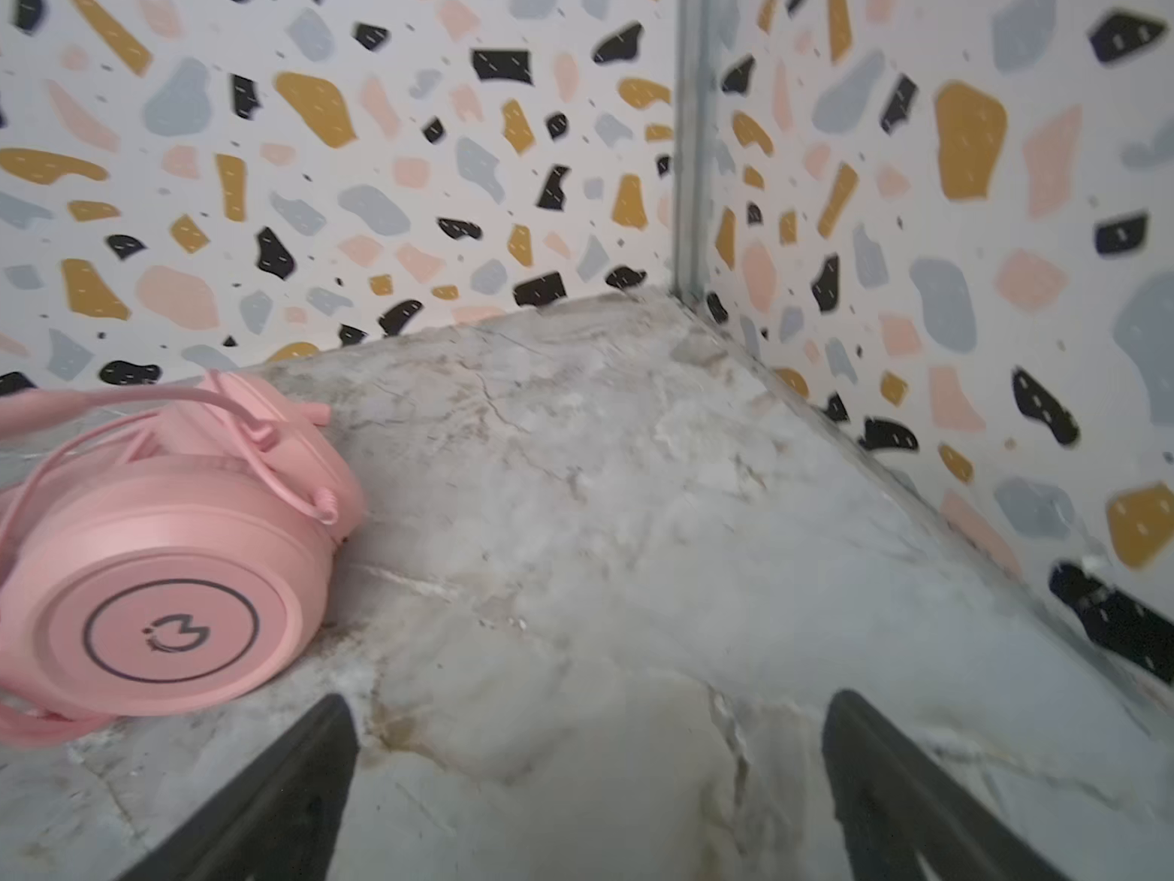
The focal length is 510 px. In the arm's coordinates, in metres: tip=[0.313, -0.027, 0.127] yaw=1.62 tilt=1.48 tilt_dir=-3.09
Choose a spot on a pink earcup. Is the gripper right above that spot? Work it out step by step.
Pink earcup: pixel (153, 577)
Going straight down, the gripper lands: below the picture
Gap right in the picture: about -0.153 m
Gap up in the picture: about 0.073 m
Picture right, in the arm's axes = (cos(yaw), sin(yaw)) = (cos(1.62), sin(1.62)) = (-0.049, 0.999)
Picture up, in the arm's axes = (-sin(yaw), cos(yaw)) = (-0.999, -0.049)
Move = gap right * picture right + gap up * picture up = -0.153 * (-0.049, 0.999) + 0.073 * (-0.999, -0.049) = (-0.065, -0.156) m
Goal = tip + move = (0.313, -0.027) + (-0.065, -0.156) = (0.248, -0.183) m
Distance to move = sqrt((-0.065)^2 + (-0.156)^2) = 0.169 m
Lined up (within 0.02 m)? 0.169 >= 0.02, so no
